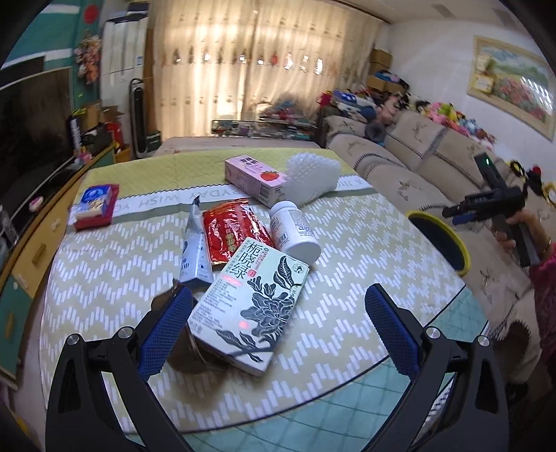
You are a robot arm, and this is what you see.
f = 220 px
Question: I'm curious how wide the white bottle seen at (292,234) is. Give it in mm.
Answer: ~43 mm

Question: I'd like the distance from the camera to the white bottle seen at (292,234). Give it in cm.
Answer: ~22.6 cm

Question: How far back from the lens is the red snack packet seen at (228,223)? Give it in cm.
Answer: ~26.8 cm

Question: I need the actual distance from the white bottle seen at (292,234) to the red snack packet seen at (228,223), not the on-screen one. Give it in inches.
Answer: ~3.5 in

